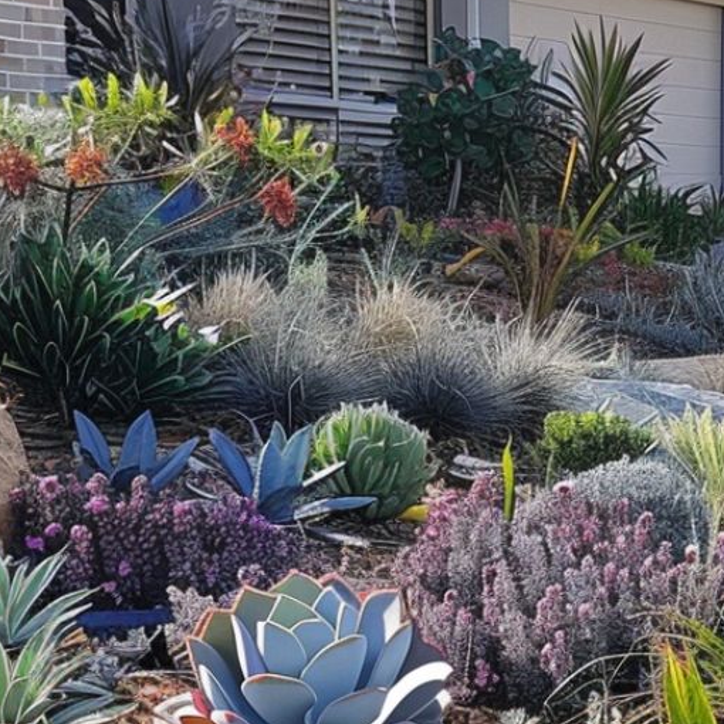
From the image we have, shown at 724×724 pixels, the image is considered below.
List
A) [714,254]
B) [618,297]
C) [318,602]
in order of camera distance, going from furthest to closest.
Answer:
[714,254] → [618,297] → [318,602]

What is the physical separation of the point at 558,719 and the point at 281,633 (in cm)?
91

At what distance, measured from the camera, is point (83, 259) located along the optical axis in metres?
6.13

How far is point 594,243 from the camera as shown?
31.2 feet

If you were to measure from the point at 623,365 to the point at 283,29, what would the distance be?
21.0 feet

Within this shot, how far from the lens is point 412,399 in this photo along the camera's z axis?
6.64 m

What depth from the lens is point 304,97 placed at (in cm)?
1301

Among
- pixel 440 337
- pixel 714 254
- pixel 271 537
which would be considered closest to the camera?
pixel 271 537

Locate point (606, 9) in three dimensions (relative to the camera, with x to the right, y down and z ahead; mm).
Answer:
(2472, -3563, 16647)

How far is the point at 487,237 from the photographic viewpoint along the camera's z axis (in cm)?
975

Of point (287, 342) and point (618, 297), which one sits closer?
point (287, 342)

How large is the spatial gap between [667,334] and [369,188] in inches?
150

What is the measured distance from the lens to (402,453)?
210 inches

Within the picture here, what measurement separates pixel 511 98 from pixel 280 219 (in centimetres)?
612

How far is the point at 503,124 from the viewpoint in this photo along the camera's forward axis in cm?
1221

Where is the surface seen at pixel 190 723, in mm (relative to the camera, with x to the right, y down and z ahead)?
(-324, 687, 3171)

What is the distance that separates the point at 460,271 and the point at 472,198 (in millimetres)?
2462

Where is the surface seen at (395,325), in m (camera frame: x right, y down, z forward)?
(0.14, -0.16, 7.13)

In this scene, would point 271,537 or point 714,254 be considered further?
point 714,254

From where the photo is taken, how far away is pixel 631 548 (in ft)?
13.5

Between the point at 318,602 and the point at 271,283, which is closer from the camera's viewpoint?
the point at 318,602

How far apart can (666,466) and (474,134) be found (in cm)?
719

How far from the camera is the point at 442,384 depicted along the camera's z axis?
21.7 feet
